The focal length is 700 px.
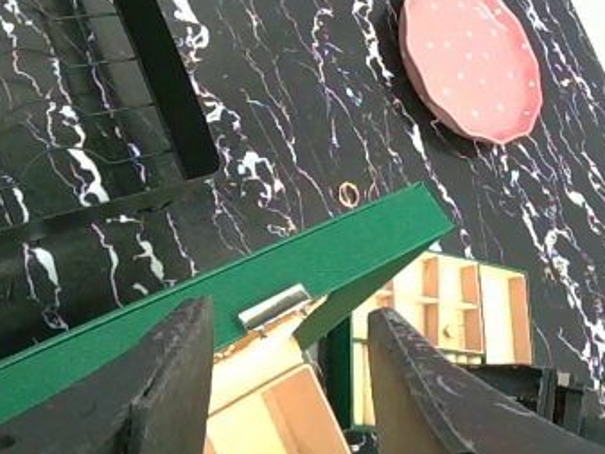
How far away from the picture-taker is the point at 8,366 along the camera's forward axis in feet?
0.721

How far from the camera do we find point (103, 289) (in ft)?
1.525

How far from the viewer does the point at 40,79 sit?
479 mm

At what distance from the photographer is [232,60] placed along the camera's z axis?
576mm

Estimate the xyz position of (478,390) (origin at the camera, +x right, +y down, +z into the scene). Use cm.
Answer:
(2.4, 2.2, 9.5)

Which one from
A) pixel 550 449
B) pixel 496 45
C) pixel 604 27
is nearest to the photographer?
pixel 550 449

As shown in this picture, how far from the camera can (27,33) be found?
1.586 ft

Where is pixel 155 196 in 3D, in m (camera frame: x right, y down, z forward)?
(-0.094, -0.019, 0.445)

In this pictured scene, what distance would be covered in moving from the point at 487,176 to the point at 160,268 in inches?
14.75

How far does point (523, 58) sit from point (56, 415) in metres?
0.777

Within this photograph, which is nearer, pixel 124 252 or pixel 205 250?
pixel 124 252

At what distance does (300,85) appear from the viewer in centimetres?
61.0

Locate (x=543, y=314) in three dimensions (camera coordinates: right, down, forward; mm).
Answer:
(243, 89, 707)

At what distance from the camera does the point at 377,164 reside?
2.089 feet

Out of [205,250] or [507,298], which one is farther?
[507,298]

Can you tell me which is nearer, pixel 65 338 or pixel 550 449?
pixel 550 449

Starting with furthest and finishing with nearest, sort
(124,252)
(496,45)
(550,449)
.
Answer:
(496,45) → (124,252) → (550,449)

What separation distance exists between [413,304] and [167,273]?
22.1cm

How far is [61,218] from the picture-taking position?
1.303 feet

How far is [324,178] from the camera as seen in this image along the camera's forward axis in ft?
1.958

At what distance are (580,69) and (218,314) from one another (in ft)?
2.502

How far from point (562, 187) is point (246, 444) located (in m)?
0.488

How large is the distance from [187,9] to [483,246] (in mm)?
355
